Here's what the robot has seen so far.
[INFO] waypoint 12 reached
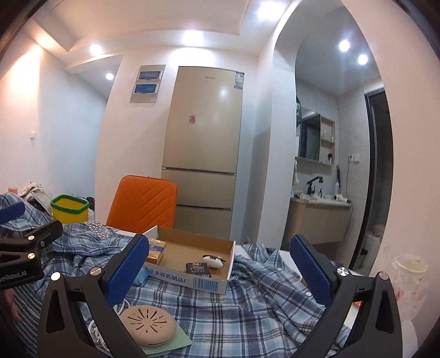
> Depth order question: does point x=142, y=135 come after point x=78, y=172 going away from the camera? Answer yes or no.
No
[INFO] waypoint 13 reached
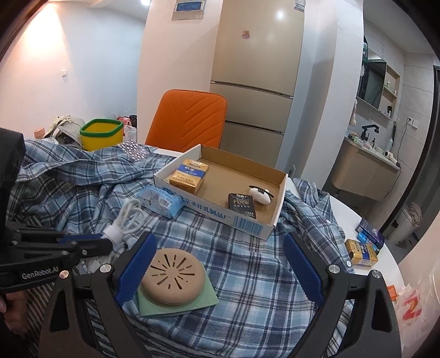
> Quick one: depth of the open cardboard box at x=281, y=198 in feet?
1.0 feet
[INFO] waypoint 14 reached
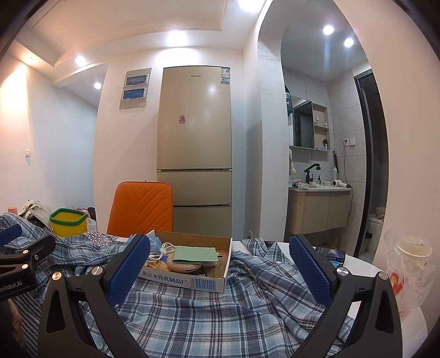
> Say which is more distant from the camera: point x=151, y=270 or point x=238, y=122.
Point x=238, y=122
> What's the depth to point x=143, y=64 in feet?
4.7 feet
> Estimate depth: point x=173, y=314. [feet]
0.7 feet
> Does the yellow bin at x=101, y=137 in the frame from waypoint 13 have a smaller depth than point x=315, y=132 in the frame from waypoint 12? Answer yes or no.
Yes
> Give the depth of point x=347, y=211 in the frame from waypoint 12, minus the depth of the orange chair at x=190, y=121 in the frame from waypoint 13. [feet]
2.3 feet
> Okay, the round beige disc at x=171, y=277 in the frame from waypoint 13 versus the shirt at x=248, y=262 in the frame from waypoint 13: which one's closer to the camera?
The round beige disc
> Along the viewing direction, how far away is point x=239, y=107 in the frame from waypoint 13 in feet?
3.1 feet
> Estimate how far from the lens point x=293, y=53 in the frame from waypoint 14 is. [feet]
4.5 feet
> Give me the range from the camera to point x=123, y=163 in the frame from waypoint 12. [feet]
5.0 feet
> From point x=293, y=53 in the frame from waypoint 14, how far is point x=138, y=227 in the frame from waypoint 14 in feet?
7.2 feet
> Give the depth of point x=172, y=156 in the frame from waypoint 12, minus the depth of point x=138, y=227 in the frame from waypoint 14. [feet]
1.3 feet
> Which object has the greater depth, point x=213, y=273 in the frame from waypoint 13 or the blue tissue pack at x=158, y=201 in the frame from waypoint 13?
The blue tissue pack at x=158, y=201 in the frame from waypoint 13
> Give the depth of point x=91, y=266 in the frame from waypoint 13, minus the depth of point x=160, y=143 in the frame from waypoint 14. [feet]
-3.1 feet
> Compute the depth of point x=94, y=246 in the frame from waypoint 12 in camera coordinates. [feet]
1.1 feet
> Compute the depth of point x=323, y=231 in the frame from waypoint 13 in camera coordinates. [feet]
0.9 feet
